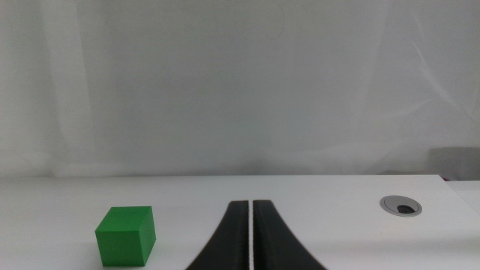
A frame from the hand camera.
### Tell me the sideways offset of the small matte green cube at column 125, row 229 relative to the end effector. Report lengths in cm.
Left 13.4 centimeters.

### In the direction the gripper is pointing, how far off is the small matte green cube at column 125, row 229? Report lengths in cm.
21.9 centimeters.

